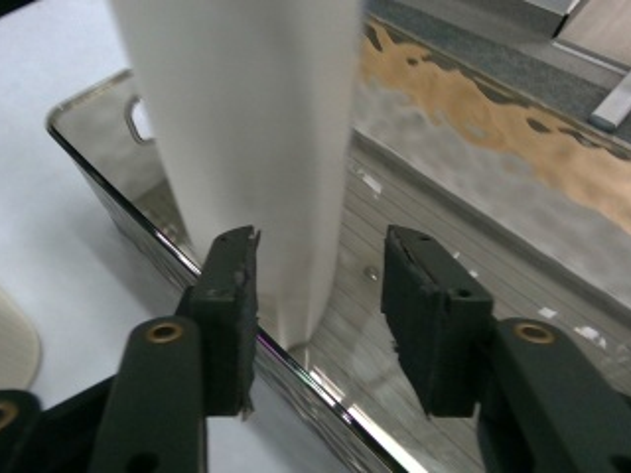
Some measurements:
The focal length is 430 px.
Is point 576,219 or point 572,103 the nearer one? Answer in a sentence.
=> I'd say point 576,219.
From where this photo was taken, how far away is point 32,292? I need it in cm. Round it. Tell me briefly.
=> About 21 cm.
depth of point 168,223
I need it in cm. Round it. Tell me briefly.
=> Looks like 23 cm.
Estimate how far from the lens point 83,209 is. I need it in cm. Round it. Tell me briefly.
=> 24 cm, roughly.
